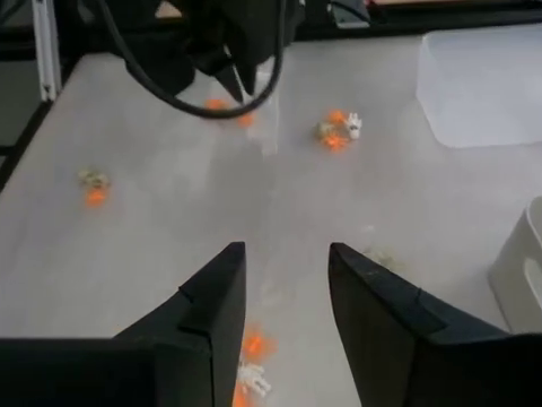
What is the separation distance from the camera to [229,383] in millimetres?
78

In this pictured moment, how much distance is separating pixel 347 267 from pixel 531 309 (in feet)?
0.73

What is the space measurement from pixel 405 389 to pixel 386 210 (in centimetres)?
29.5

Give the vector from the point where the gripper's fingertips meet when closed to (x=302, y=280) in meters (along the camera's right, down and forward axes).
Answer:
(0.018, 0.046, 0.198)

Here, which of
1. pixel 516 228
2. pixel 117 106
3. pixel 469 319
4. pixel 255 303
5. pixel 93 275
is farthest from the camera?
pixel 117 106

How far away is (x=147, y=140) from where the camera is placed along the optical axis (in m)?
0.43

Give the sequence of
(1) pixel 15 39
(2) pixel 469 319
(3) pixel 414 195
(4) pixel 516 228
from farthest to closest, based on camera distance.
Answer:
(1) pixel 15 39
(3) pixel 414 195
(4) pixel 516 228
(2) pixel 469 319

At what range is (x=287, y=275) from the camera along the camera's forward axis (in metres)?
0.31

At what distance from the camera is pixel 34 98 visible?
49.8 centimetres

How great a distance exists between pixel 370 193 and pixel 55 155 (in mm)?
360

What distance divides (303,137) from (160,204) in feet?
0.57

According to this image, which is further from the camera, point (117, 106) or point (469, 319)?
point (117, 106)

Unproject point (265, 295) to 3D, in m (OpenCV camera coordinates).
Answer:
(-0.004, 0.075, 0.301)

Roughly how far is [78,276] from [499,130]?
43.2 centimetres

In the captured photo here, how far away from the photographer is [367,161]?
38.8 cm

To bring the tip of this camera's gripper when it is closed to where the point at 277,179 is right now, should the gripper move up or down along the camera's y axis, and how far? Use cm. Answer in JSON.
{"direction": "up", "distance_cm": 4.3}

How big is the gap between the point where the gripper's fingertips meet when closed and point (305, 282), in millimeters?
204

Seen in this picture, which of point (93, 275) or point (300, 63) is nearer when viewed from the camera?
point (93, 275)

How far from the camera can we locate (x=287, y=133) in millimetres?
423

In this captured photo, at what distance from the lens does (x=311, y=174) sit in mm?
382

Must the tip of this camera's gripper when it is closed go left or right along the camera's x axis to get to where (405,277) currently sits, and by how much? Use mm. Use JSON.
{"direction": "right", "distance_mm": 103}

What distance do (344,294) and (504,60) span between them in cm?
49.4

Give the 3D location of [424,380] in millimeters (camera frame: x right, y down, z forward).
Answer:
(25, 29, 60)

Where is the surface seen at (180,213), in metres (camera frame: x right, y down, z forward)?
(-0.090, 0.009, 0.359)

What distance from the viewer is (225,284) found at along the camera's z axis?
7.7 centimetres

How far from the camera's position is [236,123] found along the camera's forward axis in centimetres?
43.9
